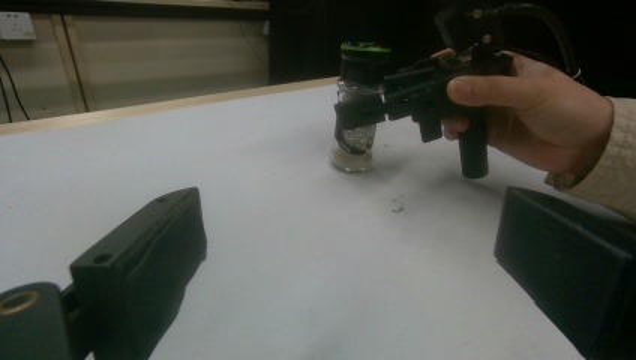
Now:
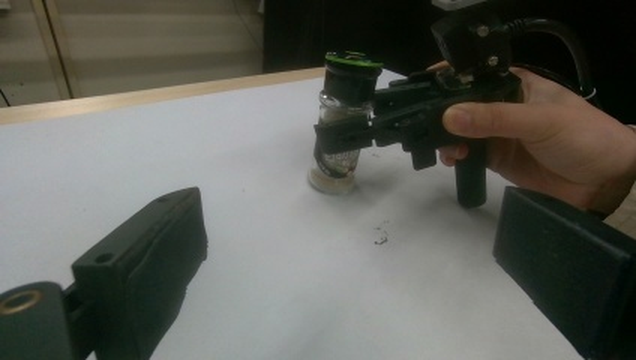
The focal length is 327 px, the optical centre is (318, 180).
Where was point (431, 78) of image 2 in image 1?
[434, 63]
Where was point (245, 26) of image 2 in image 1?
[251, 47]
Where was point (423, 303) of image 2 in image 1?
[439, 254]
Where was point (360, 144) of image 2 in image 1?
[375, 119]
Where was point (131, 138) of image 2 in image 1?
[166, 135]
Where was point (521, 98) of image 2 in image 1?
[514, 73]
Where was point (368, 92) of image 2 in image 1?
[380, 74]
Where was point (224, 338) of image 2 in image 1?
[269, 279]
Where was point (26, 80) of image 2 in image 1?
[48, 104]
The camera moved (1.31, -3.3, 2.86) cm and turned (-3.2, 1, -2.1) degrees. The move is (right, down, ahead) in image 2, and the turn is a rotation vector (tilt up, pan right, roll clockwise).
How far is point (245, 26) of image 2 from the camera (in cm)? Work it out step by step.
Match in image 1: (251, 47)
Lens distortion: small
With the camera's turn undone = (251, 47) rotated by (3.2, -1, 2.1) degrees = (249, 22)
Shift in x = 249 − 245 = 4 px, too small to triangulate
Depth ≈ 164.9 cm
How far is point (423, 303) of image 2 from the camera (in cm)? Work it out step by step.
Match in image 1: (439, 254)
Lens distortion: small
With the camera's turn undone = (439, 254) rotated by (3.2, -1, 2.1) degrees = (429, 239)
Shift in y = 239 − 303 = -64 px
Pixels from centre = 239 − 180 = 59 px
Depth = (focal length × move down − pixels from centre × move ahead) ÷ shift = (327 × (-3.3) − 59 × 2.86) ÷ (-64) = (-1079.1 − 168.74) ÷ (-64) = -1247.84 ÷ (-64) = 19.5 cm
